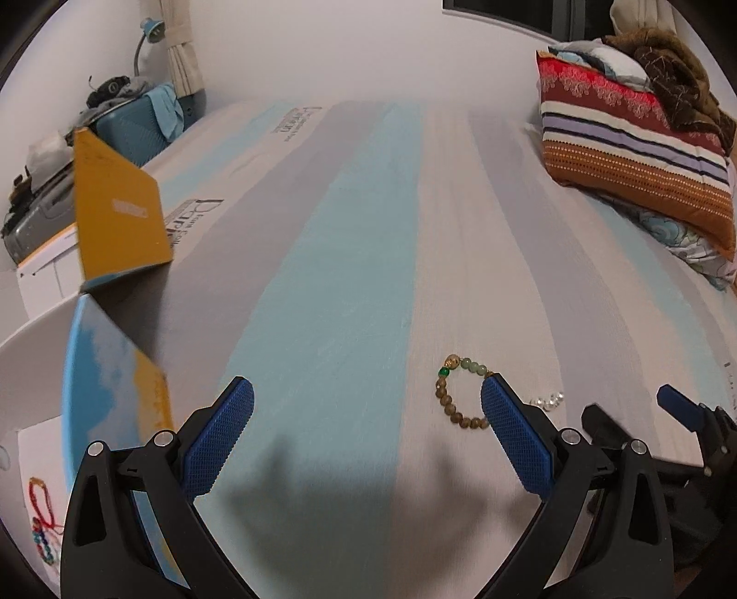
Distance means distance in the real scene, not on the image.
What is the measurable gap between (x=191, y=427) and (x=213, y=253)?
30.9cm

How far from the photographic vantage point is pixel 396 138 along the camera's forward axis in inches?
24.31

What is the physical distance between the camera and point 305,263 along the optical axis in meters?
0.309

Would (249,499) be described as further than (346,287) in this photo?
No

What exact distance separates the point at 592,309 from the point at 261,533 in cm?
40.5

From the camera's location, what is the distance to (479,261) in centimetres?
32.1

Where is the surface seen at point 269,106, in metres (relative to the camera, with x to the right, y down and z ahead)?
(-0.350, -0.709, 0.798)

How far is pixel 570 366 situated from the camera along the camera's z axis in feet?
0.719

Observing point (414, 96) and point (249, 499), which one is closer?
point (249, 499)

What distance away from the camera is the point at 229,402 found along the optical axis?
0.292 feet

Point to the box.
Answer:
(111,369)

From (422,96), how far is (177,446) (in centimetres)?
110.8

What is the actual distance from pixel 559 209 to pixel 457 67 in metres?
0.690

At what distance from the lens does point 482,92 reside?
0.747 metres

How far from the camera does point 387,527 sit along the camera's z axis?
0.142 meters

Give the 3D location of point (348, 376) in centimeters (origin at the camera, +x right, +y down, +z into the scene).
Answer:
(-1.4, 5.8, 21.8)

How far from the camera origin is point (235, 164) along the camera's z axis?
546 mm

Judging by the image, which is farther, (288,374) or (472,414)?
(288,374)
